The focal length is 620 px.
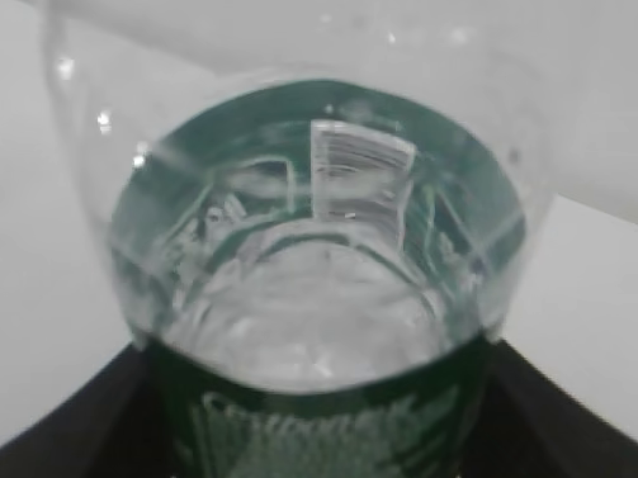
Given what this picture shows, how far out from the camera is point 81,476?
7.4cm

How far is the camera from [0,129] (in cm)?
35.2

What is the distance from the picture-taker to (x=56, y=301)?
262 mm

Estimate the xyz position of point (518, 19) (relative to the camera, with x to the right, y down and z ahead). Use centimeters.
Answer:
(9.8, -10.9, 30.7)

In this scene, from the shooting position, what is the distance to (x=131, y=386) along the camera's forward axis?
3.69 inches

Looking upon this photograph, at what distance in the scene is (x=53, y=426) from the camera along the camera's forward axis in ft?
0.272

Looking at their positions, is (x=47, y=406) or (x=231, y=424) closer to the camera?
(x=231, y=424)

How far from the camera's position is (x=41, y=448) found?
78mm

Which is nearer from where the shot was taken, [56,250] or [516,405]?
[516,405]

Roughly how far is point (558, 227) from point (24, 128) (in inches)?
11.64

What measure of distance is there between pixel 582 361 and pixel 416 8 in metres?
0.191

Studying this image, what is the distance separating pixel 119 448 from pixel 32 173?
10.75 inches

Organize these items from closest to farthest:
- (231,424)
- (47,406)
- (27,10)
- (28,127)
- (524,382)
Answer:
(231,424)
(524,382)
(47,406)
(28,127)
(27,10)

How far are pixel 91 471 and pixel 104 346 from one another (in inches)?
7.02

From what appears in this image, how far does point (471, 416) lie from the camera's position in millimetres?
108

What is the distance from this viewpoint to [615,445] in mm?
79

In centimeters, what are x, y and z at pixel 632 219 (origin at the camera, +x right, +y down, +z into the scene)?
(16.3, -1.0, 32.7)

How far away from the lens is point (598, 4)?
28.0 cm

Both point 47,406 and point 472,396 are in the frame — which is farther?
point 47,406

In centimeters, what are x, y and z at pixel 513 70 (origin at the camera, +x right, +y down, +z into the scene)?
(9.9, -8.7, 31.8)

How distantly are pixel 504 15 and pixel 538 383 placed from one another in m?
0.259

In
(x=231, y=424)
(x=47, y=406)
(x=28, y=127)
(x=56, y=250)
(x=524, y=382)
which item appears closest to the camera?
(x=231, y=424)

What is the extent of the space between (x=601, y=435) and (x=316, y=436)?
37 millimetres
